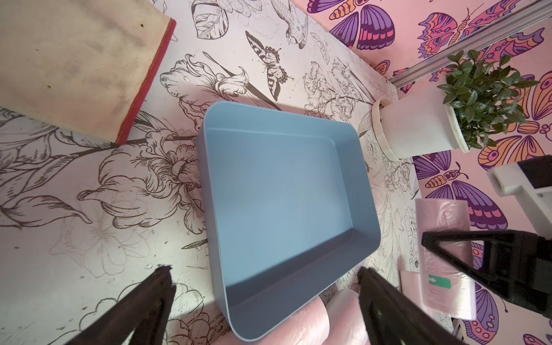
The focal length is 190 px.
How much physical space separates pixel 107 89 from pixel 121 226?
0.098m

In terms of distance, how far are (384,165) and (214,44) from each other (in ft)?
1.463

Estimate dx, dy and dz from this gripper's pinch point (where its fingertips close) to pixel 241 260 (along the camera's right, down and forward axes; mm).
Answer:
(-27, 35, 98)

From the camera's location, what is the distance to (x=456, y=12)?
18.66 inches

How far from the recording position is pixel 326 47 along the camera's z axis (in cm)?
40.6

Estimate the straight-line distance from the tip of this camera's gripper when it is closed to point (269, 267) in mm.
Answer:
127

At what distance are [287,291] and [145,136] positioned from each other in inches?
7.57

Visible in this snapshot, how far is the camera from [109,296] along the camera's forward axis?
13.3cm

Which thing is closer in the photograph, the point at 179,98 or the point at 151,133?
the point at 151,133

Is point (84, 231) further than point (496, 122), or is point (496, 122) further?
point (496, 122)

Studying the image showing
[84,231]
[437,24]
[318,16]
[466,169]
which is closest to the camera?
[84,231]

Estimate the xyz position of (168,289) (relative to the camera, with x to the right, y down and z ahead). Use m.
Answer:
(-0.048, 0.054, 0.093)

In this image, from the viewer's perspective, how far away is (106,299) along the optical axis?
13.1 cm

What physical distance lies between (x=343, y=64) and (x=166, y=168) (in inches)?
17.31

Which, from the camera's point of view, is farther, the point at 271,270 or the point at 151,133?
the point at 271,270

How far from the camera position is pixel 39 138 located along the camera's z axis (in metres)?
0.127

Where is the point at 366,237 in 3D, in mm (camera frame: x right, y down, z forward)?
(157, 101, 308)

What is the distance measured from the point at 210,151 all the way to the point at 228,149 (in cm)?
2.1

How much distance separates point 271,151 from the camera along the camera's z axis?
0.248 m

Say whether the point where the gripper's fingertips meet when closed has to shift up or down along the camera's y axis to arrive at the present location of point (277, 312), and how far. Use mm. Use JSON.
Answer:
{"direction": "down", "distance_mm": 67}

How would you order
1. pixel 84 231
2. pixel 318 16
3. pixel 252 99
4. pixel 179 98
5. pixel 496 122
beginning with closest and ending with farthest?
pixel 84 231, pixel 179 98, pixel 252 99, pixel 496 122, pixel 318 16

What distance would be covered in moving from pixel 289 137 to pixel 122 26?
202 mm

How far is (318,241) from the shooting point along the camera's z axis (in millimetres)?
267

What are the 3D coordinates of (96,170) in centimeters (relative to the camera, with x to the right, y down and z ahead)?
(-12.6, 0.1, 14.2)

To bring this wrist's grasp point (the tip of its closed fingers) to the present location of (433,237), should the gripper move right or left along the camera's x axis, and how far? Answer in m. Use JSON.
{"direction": "right", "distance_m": 0.202}

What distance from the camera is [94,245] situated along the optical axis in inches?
5.25

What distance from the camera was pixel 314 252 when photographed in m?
0.259
